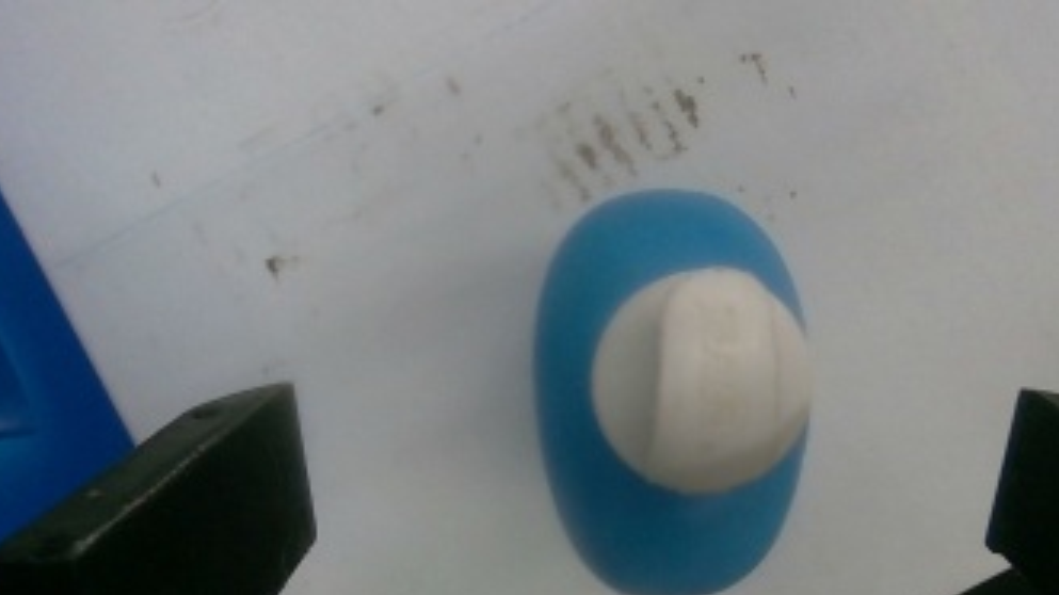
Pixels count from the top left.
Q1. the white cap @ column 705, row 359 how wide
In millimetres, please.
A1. 31

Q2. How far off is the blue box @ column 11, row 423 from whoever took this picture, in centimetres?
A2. 22.8

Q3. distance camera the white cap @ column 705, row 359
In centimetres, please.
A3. 9.2

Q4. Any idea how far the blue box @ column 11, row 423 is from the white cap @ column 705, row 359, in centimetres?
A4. 24.6

